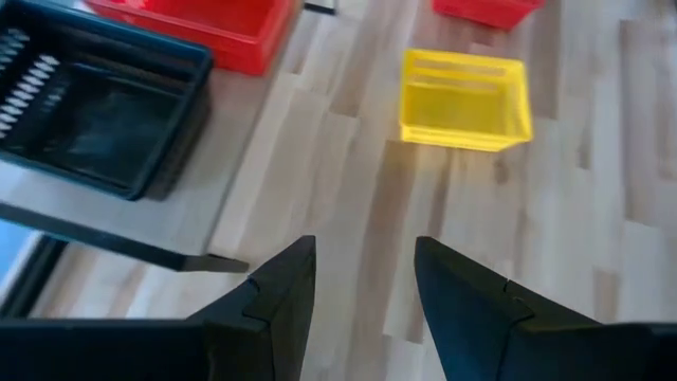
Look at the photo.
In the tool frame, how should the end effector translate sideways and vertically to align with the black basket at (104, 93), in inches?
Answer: left by 8.0 and up by 1.5
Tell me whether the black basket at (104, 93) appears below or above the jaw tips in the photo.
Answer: above
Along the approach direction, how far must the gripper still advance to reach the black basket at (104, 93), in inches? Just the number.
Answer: 7.5
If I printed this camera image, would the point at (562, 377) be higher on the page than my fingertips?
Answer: no
